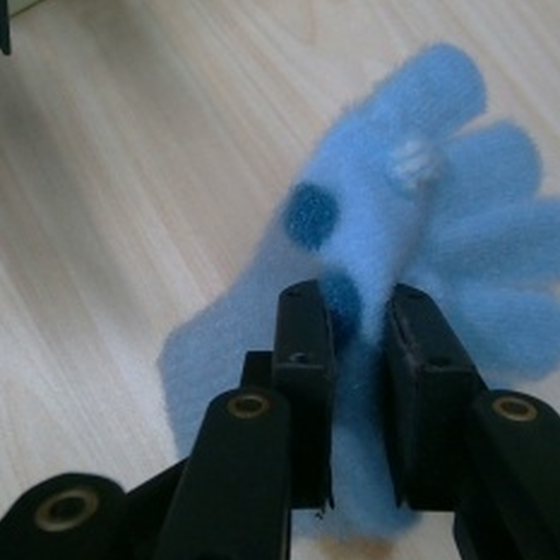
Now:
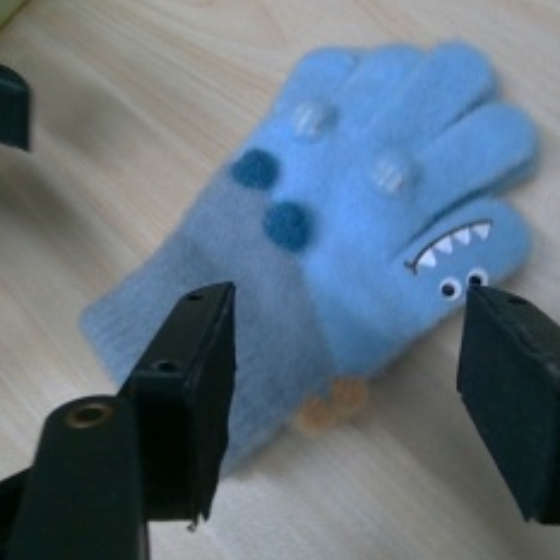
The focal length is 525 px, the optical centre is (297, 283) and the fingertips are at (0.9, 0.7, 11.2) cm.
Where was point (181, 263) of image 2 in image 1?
[229, 313]
